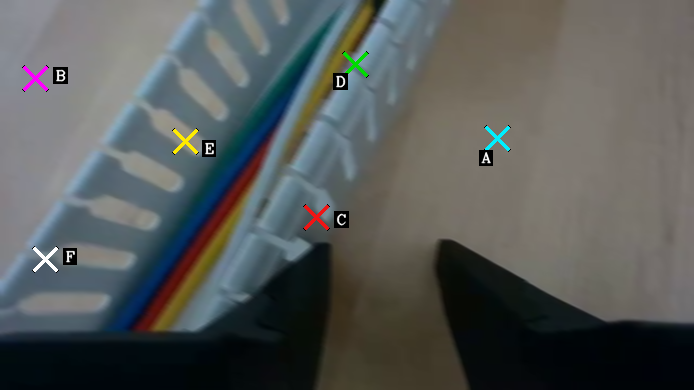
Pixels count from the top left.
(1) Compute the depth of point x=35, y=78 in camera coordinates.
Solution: Roughly 15.2 cm.
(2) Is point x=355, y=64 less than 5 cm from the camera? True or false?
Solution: False.
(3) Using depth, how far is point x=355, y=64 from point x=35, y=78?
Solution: Roughly 15.3 cm.
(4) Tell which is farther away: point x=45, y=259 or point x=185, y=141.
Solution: Point x=185, y=141.
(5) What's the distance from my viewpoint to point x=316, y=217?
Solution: Roughly 10.4 cm.
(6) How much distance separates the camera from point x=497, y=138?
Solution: Roughly 11.9 cm.
